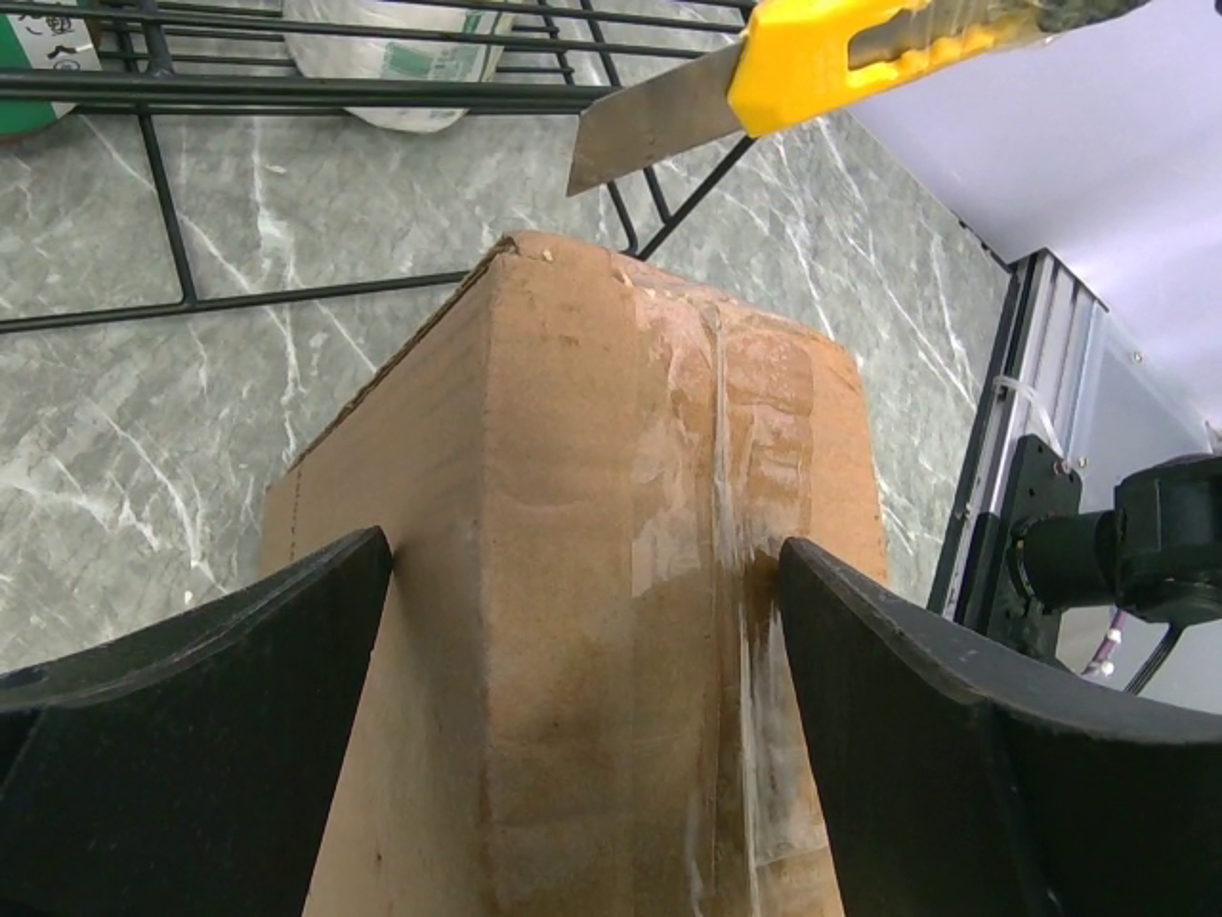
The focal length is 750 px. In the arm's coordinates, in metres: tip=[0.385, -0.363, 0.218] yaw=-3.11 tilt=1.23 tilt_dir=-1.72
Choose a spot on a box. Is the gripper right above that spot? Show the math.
Box: at (587, 459)
Going straight down, the gripper lands at: (578, 552)
Offset right in the picture ≈ -0.010 m
Offset up in the picture ≈ 0.011 m
Picture right, in the arm's axes = (cos(yaw), sin(yaw)) = (cos(-3.11), sin(-3.11)) = (-1.000, -0.032)
Picture up, in the arm's axes = (-sin(yaw), cos(yaw)) = (0.032, -1.000)
Move = offset right × picture right + offset up × picture up = -0.010 × (-1.000, -0.032) + 0.011 × (0.032, -1.000) = (0.010, -0.011) m
New position = tip + move = (0.385, -0.363) + (0.010, -0.011) = (0.395, -0.374) m
Length of the move = √(0.010² + (-0.011)²) = 0.015 m
Lined up (within 0.02 m)? 0.015 < 0.02, so yes
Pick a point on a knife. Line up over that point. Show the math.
Knife: at (808, 58)
Going straight down, the gripper lands at: (578, 552)
Offset right in the picture ≈ 0.002 m
Offset up in the picture ≈ 0.061 m
Picture right, in the arm's axes = (cos(yaw), sin(yaw)) = (cos(-3.11), sin(-3.11)) = (-1.000, -0.032)
Picture up, in the arm's axes = (-sin(yaw), cos(yaw)) = (0.032, -1.000)
Move = offset right × picture right + offset up × picture up = 0.002 × (-1.000, -0.032) + 0.061 × (0.032, -1.000) = (0.000, -0.061) m
New position = tip + move = (0.385, -0.363) + (0.000, -0.061) = (0.385, -0.424) m
Length of the move = √(0.000² + (-0.061)²) = 0.061 m
Lined up to begin with (within 0.02 m)? 0.061 ≥ 0.02, so no
